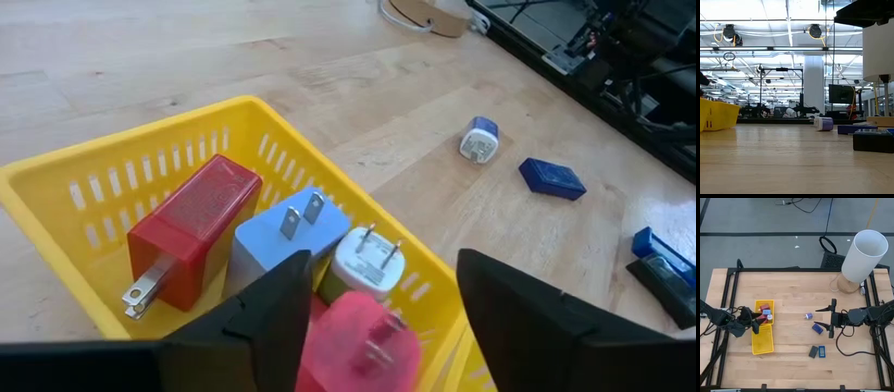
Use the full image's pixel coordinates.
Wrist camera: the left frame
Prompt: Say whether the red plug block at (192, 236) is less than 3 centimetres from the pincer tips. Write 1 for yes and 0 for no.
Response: 0

